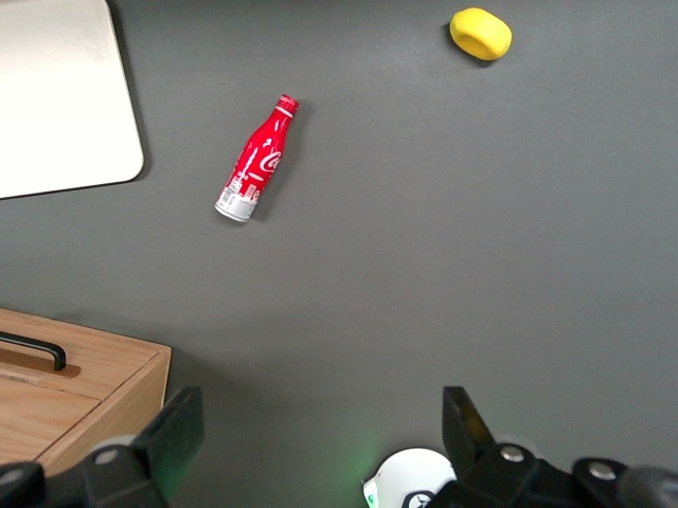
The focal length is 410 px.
Judging by the image, how wide do you think the coke bottle is in inches? Format: JSON Answer: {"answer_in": 1.9}
Along whichever side is longest, how long is the coke bottle in inches? Format: JSON Answer: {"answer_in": 7.3}
